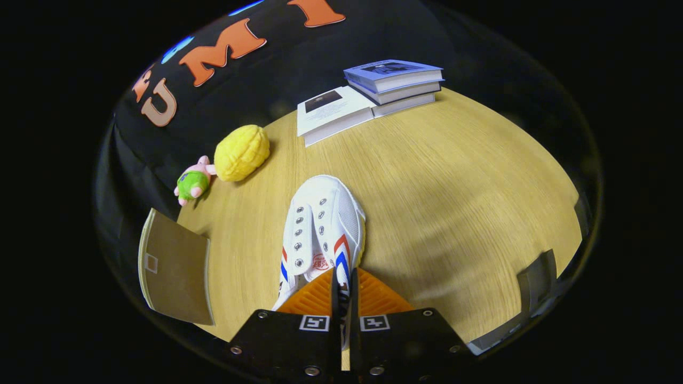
[INFO] camera depth of the spot at x=224, y=258: 26.5 centimeters
[INFO] camera range to the bare wooden table located at x=453, y=176: 19.6 centimeters
[INFO] the white sneaker located at x=321, y=224/the yellow plush located at x=241, y=152 closer to camera: The white sneaker
